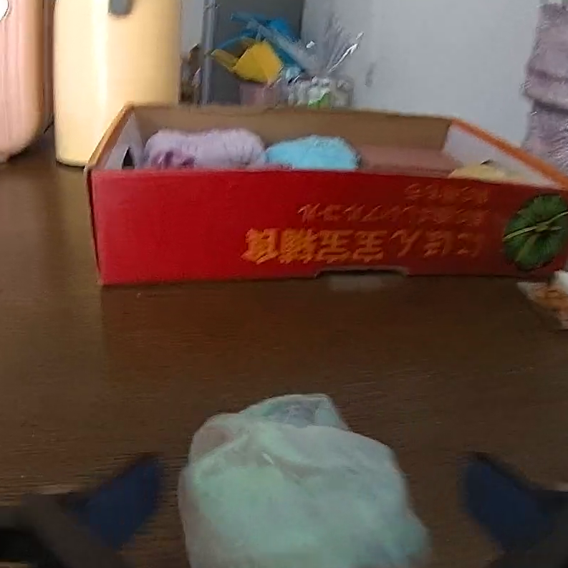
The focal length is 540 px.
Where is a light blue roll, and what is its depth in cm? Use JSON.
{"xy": [312, 153], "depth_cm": 44.9}
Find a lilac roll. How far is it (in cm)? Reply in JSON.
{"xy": [205, 150], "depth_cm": 42.4}
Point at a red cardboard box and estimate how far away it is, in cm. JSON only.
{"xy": [334, 221], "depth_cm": 30.5}
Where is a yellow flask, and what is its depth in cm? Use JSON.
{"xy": [119, 28], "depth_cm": 42.7}
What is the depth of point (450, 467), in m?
0.20
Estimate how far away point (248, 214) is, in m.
0.29
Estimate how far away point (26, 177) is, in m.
0.46
